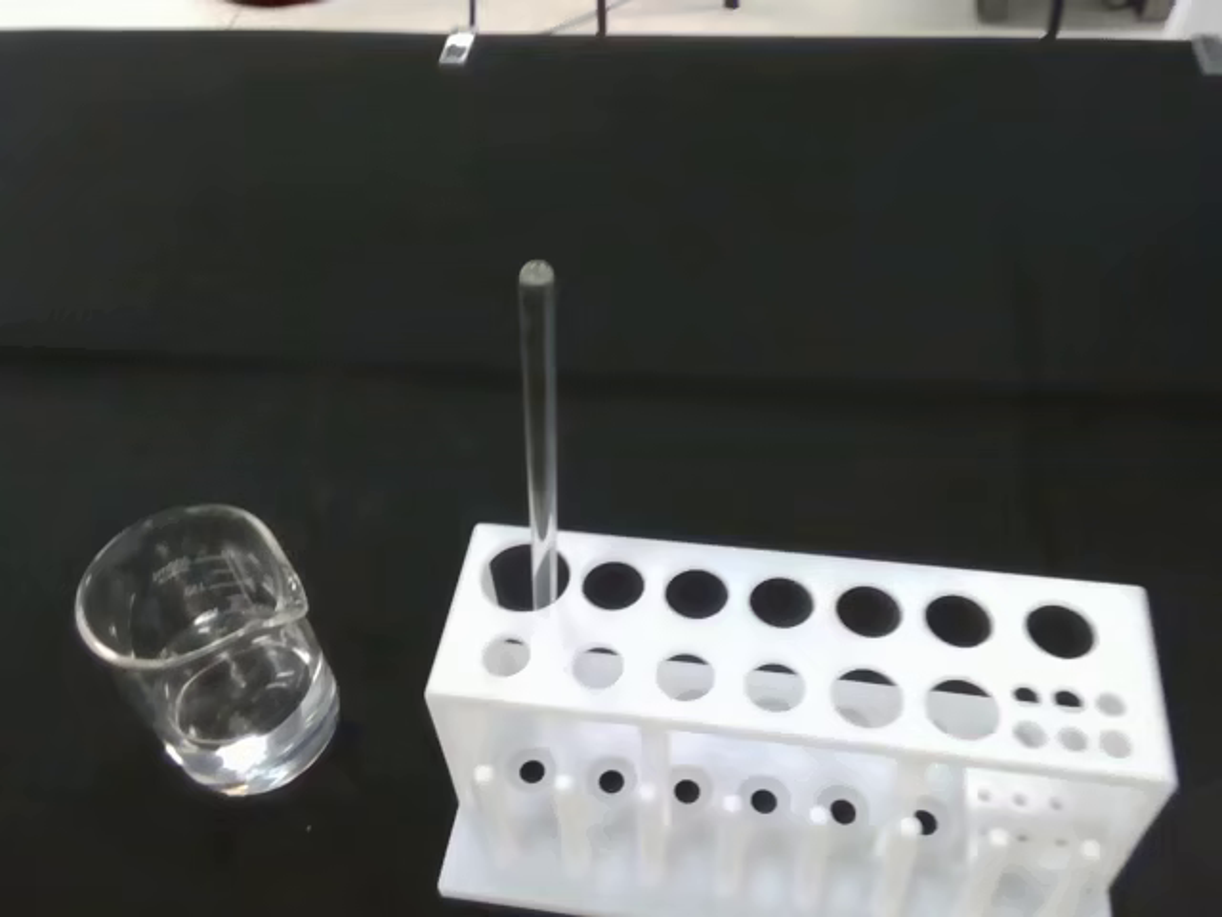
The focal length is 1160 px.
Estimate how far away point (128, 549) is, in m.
0.413
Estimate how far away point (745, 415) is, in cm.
56.6
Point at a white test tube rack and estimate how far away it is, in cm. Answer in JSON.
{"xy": [802, 726], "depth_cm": 35.7}
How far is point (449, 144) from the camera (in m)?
0.733
